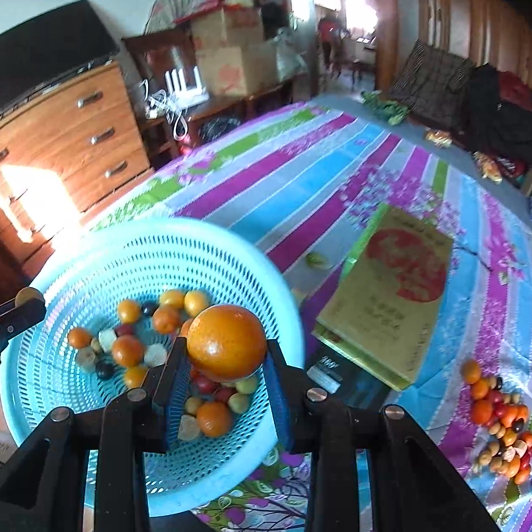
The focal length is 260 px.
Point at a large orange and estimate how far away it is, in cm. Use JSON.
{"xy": [226, 342], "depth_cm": 10.2}
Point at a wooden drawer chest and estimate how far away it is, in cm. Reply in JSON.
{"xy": [65, 136], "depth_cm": 76.8}
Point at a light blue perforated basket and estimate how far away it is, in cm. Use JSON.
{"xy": [99, 247], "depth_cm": 33.2}
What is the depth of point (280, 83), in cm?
137.5
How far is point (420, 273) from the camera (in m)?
0.248
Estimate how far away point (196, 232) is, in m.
0.328
